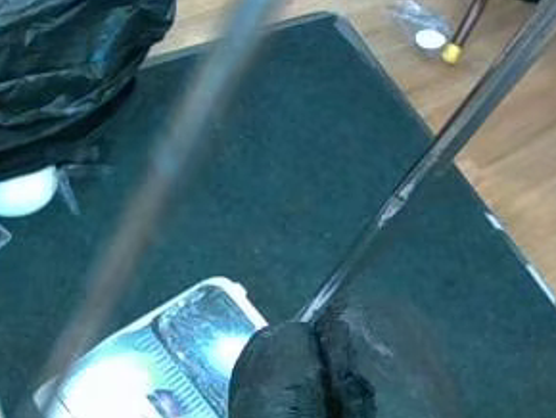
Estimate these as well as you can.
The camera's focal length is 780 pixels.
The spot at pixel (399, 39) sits 121 cm from the camera.
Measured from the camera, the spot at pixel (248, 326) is 80 cm away.
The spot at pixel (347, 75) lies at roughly 113 cm from the camera.
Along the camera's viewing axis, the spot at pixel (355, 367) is 8 cm out.
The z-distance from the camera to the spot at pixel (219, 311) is 80 cm.
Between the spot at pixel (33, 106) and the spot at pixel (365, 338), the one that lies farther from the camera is the spot at pixel (33, 106).
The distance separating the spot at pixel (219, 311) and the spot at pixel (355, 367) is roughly 73 cm.
